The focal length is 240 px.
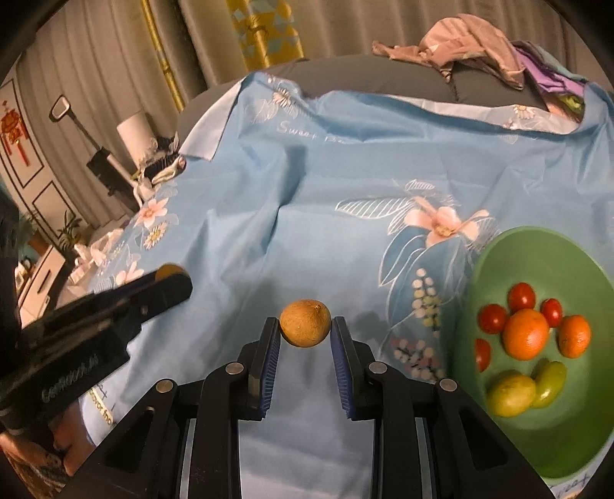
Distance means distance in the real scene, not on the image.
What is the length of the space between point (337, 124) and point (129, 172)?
1.273m

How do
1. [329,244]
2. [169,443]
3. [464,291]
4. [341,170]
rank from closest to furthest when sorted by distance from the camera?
[169,443] → [464,291] → [329,244] → [341,170]

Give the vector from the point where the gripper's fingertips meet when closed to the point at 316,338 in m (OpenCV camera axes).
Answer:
(0.003, -0.001, -0.022)

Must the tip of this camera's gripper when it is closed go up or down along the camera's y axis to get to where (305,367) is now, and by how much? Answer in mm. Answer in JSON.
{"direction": "down", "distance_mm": 53}

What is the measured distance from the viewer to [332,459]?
129mm

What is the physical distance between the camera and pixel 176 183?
0.512 m

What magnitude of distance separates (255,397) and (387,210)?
23.9cm

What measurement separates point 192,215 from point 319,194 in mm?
237

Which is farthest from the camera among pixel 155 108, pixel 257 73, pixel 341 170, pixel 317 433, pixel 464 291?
pixel 155 108

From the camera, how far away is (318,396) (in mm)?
169

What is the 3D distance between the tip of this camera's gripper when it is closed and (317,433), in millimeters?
96

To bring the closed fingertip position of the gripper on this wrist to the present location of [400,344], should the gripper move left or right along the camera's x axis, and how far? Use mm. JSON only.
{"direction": "right", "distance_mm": 72}

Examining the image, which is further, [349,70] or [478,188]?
[349,70]

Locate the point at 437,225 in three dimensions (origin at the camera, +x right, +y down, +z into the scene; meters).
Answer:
(0.147, -0.042, 0.235)

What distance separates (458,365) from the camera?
112mm

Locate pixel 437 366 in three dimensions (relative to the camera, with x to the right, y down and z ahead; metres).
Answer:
(0.089, 0.070, 0.131)

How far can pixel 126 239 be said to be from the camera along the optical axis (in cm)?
40.7

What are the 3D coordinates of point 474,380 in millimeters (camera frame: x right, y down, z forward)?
(85, 59, 87)

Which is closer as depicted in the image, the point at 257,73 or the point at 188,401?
the point at 188,401

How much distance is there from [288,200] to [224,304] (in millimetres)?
162

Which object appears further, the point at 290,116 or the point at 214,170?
the point at 214,170

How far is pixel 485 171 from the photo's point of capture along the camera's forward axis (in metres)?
0.298

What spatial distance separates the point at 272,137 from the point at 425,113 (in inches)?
12.99

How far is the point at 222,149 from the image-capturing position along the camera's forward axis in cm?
53.9

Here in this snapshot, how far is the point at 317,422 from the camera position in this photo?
153 millimetres

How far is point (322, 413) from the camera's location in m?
0.159

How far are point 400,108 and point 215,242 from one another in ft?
1.461
